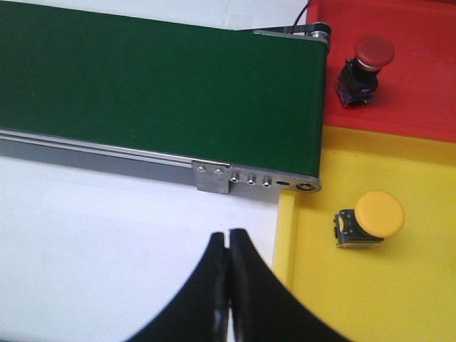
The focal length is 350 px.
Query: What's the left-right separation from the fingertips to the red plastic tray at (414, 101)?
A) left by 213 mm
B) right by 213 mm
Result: B)
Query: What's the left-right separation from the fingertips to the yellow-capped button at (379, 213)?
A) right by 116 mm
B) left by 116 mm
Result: A)
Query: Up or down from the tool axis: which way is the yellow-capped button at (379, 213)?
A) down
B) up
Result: A)
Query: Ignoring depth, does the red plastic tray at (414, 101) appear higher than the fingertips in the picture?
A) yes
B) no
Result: A)
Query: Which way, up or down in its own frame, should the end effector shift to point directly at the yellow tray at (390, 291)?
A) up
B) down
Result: B)
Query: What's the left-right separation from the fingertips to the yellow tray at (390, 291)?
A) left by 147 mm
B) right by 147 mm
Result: B)
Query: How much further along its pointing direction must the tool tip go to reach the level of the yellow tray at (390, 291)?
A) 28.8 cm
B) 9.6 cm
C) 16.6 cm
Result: C)
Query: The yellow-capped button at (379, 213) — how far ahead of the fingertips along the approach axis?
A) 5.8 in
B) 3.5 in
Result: A)
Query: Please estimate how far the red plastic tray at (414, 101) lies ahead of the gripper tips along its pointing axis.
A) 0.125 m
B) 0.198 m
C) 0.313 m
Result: C)
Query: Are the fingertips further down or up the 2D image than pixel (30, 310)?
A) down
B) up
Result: B)
